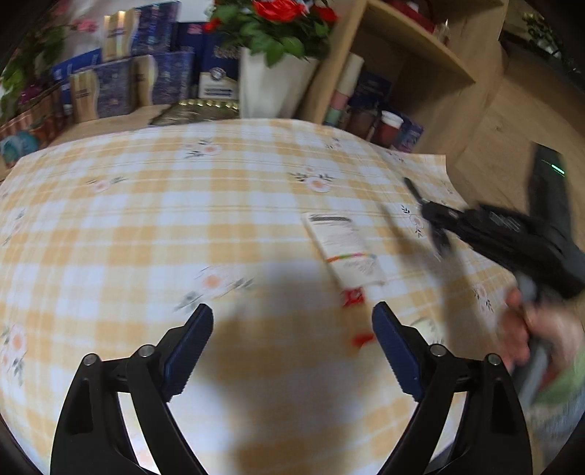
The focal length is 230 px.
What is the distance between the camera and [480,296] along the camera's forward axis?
0.884 feet

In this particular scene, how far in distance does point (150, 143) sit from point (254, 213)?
0.237 metres

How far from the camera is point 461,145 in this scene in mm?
532

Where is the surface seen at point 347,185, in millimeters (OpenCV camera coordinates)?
(89, -91, 342)

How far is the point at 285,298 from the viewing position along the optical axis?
194 mm

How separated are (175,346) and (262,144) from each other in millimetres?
360

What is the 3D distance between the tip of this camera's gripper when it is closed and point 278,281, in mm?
73

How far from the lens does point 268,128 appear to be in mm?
405

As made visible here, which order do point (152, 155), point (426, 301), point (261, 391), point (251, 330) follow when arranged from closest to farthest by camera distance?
point (261, 391)
point (251, 330)
point (426, 301)
point (152, 155)

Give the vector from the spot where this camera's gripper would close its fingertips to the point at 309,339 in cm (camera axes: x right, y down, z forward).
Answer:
(1.6, 4.6, 4.4)

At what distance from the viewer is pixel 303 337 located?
0.573 feet

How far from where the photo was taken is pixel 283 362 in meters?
0.157

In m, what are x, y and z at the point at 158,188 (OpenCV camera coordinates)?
(-0.162, -0.067, 0.237)

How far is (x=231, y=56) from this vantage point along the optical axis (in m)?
0.461

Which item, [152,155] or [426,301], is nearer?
[426,301]

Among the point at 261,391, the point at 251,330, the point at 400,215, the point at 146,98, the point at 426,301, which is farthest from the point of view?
the point at 146,98

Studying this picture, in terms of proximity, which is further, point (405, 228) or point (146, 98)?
point (146, 98)

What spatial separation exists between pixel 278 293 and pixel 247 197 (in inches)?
5.04

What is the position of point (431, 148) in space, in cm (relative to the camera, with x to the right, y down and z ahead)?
(45.7, -30.7, 58.3)

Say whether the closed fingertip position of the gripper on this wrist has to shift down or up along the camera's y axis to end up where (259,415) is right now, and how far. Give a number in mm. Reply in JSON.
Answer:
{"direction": "down", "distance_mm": 89}

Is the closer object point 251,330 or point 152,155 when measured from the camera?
point 251,330

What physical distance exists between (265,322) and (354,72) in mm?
524

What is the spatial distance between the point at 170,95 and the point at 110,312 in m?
0.610

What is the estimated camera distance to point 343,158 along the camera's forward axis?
408 mm

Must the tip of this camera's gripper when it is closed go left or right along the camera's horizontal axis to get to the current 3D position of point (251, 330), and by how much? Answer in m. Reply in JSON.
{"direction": "left", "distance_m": 0.031}

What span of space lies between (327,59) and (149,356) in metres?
0.530

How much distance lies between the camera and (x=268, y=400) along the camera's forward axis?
0.135 metres
